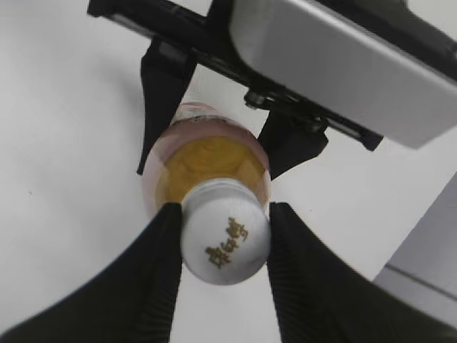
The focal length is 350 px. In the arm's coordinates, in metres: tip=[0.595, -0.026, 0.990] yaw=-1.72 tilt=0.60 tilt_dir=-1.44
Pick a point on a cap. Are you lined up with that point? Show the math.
Cap: pixel (226, 239)
Where the gripper would land if lowered vertically: (226, 232)
Offset right in the picture ≈ -0.010 m
Offset up in the picture ≈ 0.006 m (as if seen from straight overhead; perspective puts the point's pixel below the landing spot)
Picture right, in the arm's axes = (cos(yaw), sin(yaw)) = (cos(-1.72), sin(-1.72)) = (-0.149, -0.989)
Picture up, in the arm's axes = (-sin(yaw), cos(yaw)) = (0.989, -0.149)
Move = offset right * picture right + offset up * picture up = -0.010 * (-0.149, -0.989) + 0.006 * (0.989, -0.149) = (0.007, 0.009) m
Target = tip + move = (0.595, -0.026) + (0.007, 0.009) = (0.602, -0.017) m
Distance to move = sqrt(0.007^2 + 0.009^2) = 0.011 m
Lined up (within 0.02 m)? 0.011 < 0.02, so yes
